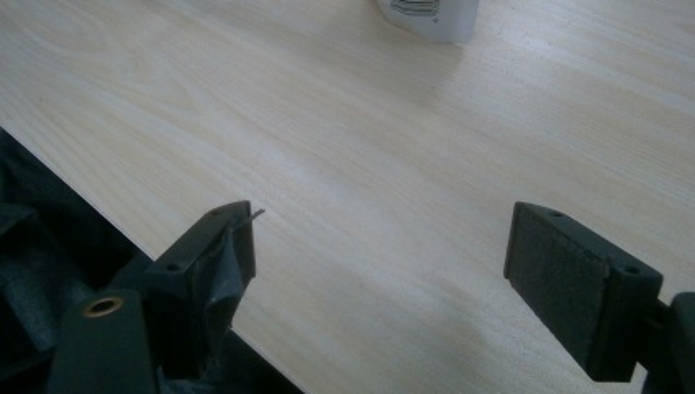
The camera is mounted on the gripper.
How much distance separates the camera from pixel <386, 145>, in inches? 6.3 in.
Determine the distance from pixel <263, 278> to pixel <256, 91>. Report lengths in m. I get 0.097 m.
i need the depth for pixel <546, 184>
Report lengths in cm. Estimated at 14.7 cm.
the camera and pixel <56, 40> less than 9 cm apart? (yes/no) No
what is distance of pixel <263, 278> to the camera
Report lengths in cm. Roughly 13.3 cm from the viewpoint.
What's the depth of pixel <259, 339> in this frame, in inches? Roughly 4.8 in.
